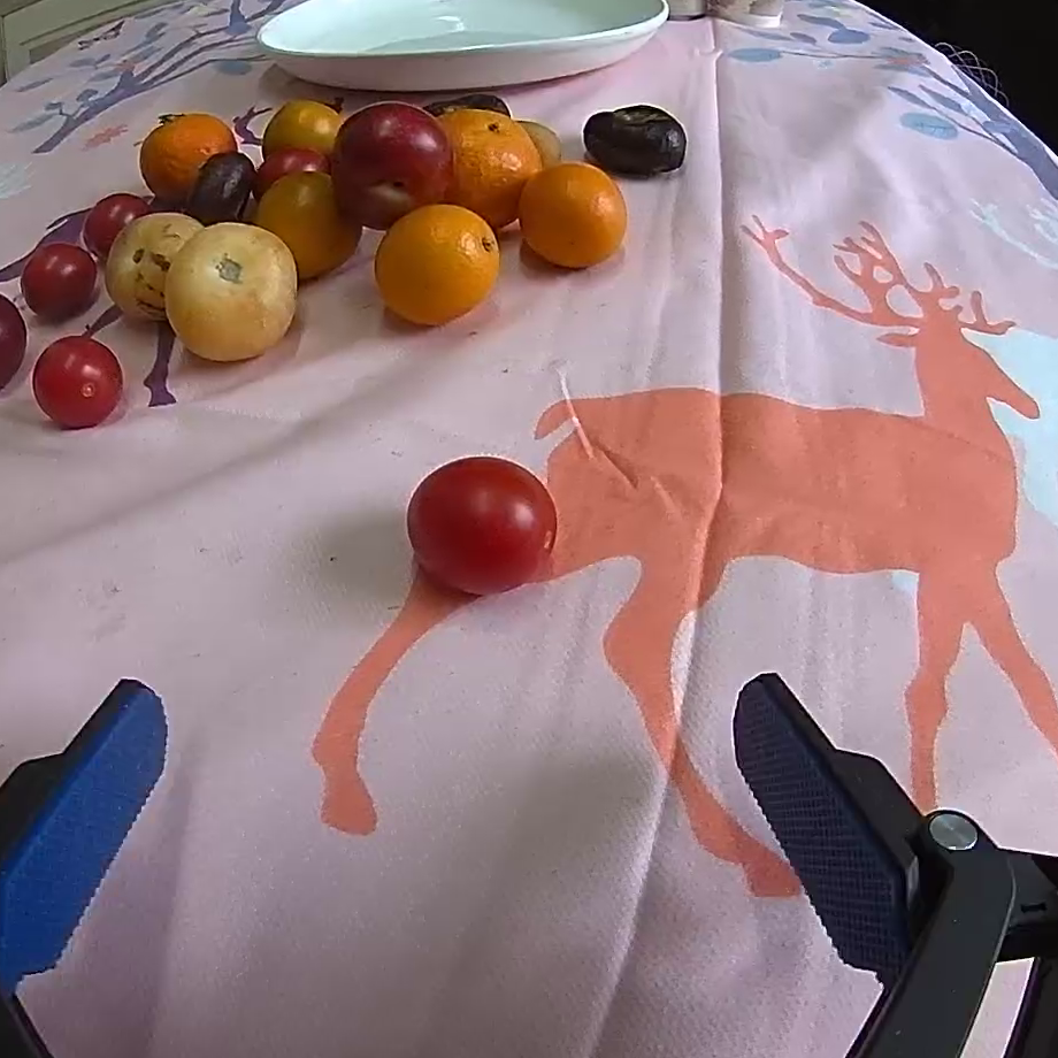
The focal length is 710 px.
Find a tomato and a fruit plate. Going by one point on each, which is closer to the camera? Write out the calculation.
Tomato: pixel (478, 518), depth ~ 13.6 cm
Fruit plate: pixel (484, 25), depth ~ 41.1 cm
Comparison: 13.6 < 41.1
Closer to the camera: tomato
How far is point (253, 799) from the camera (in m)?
0.121
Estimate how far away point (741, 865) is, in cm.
10.4
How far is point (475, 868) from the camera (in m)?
0.110
